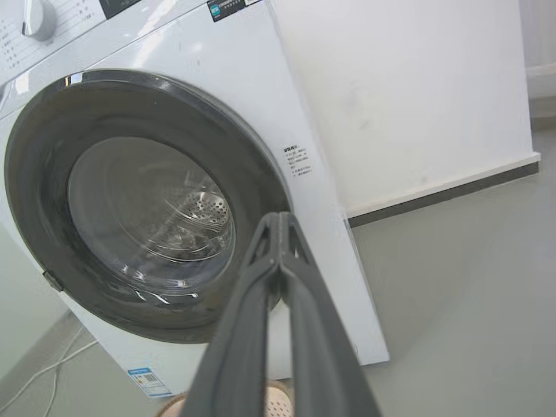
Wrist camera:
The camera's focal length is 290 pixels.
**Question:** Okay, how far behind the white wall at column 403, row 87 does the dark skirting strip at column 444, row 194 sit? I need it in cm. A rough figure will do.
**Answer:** 14 centimetres.

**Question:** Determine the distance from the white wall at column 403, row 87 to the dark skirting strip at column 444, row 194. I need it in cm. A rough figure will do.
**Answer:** 42 centimetres.

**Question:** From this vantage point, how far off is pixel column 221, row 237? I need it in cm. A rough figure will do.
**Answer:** 56 centimetres.

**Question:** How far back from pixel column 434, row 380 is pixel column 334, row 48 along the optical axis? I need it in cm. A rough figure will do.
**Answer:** 32 centimetres.

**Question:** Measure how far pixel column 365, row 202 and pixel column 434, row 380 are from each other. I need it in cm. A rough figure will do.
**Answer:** 65 centimetres.

